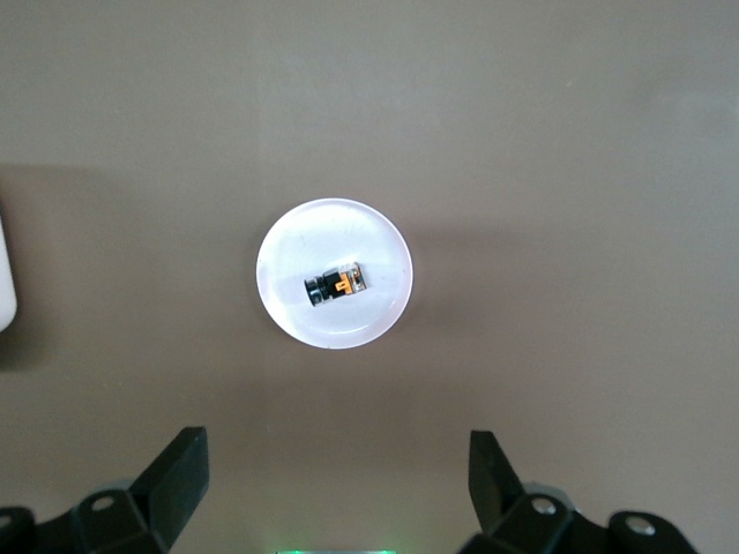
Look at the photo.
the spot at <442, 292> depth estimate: 55.7 cm
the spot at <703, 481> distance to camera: 63.4 cm
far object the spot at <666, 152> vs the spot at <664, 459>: The spot at <664, 459>
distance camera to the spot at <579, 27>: 48.1 cm
